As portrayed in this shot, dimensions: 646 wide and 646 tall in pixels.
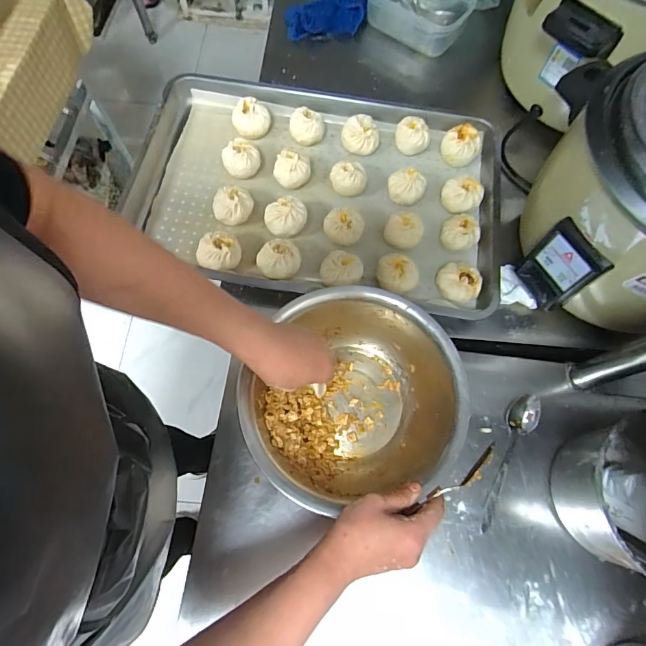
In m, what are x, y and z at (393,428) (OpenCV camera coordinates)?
(0.097, 0.145, 0.561)

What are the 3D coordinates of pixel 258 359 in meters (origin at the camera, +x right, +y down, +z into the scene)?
(-0.063, 0.036, 0.395)

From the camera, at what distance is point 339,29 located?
829mm

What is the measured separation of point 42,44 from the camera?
3.186 feet

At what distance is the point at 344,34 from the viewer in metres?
0.831

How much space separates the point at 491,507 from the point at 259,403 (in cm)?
32.9

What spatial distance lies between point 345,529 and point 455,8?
1012 mm

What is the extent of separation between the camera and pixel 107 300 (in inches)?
14.60

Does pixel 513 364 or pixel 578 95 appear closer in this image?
pixel 578 95

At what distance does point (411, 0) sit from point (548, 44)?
1.160 feet

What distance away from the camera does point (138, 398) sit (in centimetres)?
63.4

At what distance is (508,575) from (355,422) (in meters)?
0.262

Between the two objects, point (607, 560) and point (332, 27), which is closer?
point (607, 560)

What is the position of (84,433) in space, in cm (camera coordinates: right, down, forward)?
(-14.7, 6.7, 25.0)

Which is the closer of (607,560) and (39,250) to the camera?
(39,250)

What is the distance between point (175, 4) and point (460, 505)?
2.471 m

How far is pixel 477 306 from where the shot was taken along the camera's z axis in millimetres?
608

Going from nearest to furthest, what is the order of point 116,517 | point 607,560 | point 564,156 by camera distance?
point 116,517 → point 607,560 → point 564,156

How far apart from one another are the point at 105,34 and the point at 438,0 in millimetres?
1984

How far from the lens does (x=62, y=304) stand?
0.822 feet

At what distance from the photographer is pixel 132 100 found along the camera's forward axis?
2.007 metres

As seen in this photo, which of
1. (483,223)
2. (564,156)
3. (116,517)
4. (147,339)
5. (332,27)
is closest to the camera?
(116,517)

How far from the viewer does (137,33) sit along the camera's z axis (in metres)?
2.056
